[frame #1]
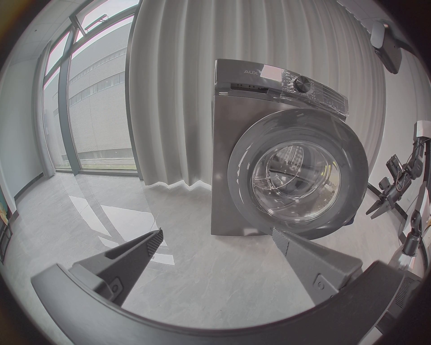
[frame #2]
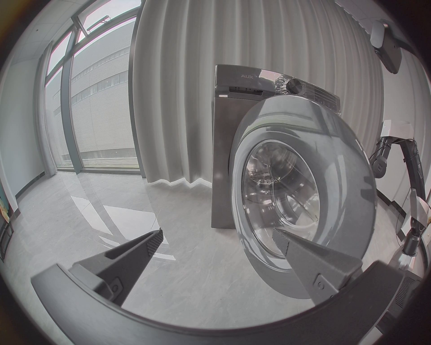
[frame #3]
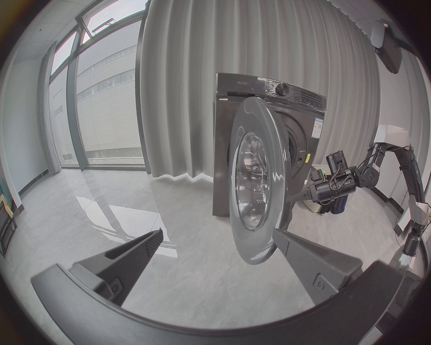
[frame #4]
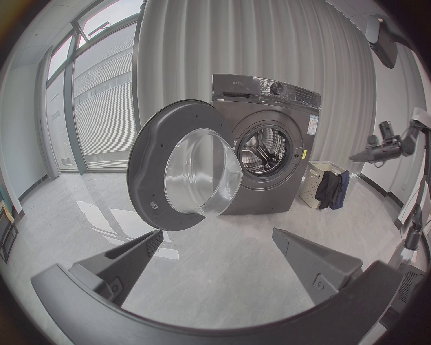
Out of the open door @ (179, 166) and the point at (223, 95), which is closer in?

The open door @ (179, 166).

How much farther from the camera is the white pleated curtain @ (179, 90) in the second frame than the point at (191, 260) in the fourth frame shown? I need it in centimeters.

24.6 centimetres.

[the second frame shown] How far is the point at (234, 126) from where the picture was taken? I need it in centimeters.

About 42.1 centimetres.

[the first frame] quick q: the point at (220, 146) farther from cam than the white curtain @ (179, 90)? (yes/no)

No.

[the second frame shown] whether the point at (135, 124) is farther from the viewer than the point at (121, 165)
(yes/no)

No.

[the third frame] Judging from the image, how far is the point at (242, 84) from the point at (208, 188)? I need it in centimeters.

About 89.6 centimetres.

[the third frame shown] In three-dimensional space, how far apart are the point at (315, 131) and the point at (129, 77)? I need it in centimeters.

About 171.3 centimetres.

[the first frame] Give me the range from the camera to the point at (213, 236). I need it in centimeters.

About 66.3 centimetres.

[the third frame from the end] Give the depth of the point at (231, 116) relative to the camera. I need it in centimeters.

About 40.2 centimetres.

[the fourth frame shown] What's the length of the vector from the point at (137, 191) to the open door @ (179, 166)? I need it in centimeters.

About 11.8 centimetres.

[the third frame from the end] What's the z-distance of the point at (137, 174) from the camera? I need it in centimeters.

About 129.6 centimetres.

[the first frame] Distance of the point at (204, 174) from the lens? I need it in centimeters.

About 108.0 centimetres.

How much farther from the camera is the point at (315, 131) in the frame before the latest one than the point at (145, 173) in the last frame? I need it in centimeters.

25.0 centimetres.

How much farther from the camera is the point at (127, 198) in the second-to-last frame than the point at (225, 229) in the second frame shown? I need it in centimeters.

19.2 centimetres.

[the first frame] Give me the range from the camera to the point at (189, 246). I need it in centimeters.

About 59.5 centimetres.

